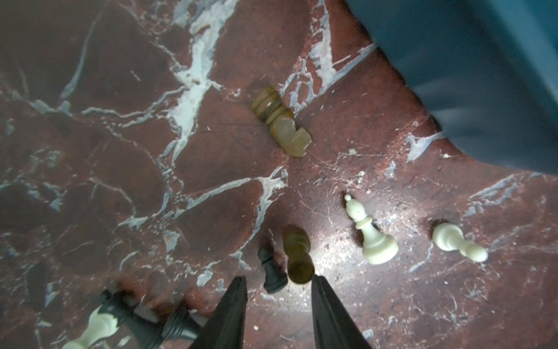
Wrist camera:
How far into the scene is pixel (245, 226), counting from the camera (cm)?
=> About 12.4 cm.
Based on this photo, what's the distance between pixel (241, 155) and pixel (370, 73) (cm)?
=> About 8.7 cm.
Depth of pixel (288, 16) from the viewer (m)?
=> About 0.109 m.
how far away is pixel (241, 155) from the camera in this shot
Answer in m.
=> About 0.119 m.
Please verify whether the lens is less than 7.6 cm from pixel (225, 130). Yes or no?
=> No.
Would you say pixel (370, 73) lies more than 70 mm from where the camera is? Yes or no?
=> Yes.
